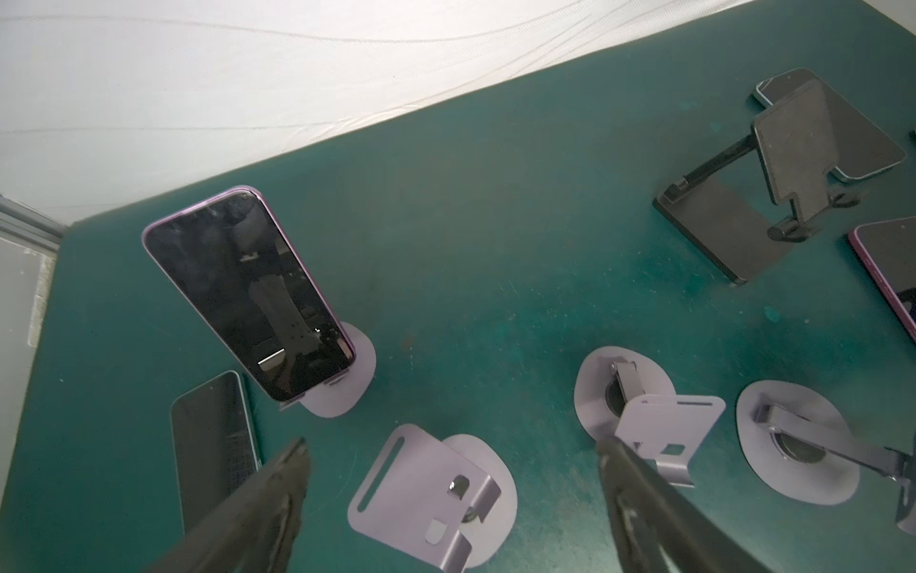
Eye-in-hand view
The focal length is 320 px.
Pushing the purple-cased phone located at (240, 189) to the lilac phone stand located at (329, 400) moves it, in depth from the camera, farther
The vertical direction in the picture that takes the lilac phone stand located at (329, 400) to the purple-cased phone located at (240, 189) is up.
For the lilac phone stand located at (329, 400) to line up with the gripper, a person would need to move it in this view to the right.
